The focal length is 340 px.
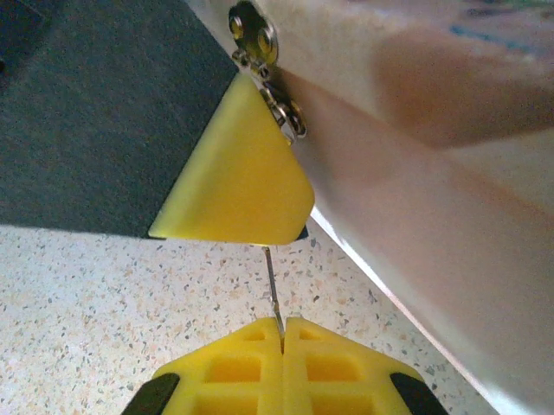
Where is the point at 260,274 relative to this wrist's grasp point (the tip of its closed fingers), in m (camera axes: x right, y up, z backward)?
(-0.011, 0.001, -0.086)

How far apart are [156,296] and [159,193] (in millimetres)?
149

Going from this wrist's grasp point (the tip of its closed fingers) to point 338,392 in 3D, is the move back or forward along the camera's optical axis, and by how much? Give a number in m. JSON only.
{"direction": "back", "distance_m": 0.034}

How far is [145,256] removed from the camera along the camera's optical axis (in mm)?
210

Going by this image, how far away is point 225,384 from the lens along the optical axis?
0.060m

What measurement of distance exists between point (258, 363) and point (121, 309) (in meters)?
0.156

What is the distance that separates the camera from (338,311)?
0.517ft

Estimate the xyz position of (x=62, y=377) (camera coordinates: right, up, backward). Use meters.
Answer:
(-0.120, -0.093, -0.187)

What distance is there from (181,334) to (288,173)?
0.134 metres

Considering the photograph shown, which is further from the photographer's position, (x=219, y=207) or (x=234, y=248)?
(x=234, y=248)

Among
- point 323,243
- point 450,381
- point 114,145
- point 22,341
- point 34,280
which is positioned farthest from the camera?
point 34,280

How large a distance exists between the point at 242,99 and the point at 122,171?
26mm

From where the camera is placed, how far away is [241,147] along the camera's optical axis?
67 millimetres

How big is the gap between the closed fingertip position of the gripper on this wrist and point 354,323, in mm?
70

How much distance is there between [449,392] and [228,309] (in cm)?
10.5

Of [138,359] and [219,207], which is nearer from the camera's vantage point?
[219,207]

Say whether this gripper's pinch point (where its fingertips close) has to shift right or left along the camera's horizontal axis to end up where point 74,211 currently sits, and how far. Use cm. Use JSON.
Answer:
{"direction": "left", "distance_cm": 3.6}

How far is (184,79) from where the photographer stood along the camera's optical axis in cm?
6.2

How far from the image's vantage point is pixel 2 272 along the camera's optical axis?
24.5 cm

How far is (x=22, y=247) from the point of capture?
9.90 inches

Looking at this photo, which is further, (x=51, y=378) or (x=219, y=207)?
(x=51, y=378)

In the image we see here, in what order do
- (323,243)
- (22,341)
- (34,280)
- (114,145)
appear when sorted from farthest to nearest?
(34,280), (22,341), (323,243), (114,145)

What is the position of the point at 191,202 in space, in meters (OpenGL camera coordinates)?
(-0.016, 0.002, -0.063)

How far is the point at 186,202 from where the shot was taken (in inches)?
2.48

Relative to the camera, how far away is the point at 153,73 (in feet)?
0.196

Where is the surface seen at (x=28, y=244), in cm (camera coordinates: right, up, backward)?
(-18.8, -2.5, -25.1)
